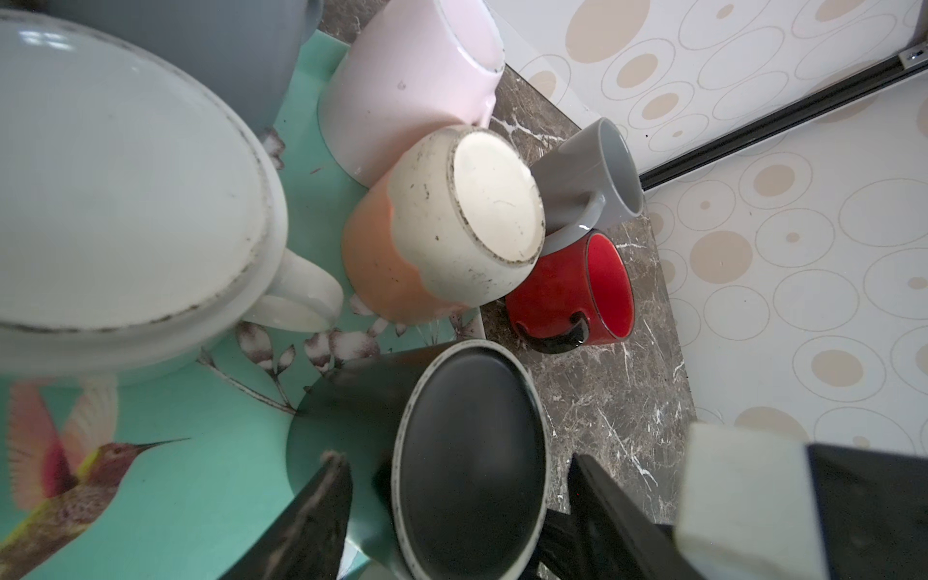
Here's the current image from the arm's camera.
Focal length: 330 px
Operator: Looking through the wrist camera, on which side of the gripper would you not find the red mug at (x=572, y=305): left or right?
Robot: left
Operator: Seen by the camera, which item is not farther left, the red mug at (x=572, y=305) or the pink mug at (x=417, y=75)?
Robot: the red mug
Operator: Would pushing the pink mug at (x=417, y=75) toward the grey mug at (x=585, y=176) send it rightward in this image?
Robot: yes
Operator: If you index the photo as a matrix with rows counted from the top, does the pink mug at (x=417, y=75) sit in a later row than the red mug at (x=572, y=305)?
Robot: no
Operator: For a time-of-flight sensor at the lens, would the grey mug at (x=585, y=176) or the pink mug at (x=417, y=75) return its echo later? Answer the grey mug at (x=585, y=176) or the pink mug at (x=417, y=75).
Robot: the grey mug
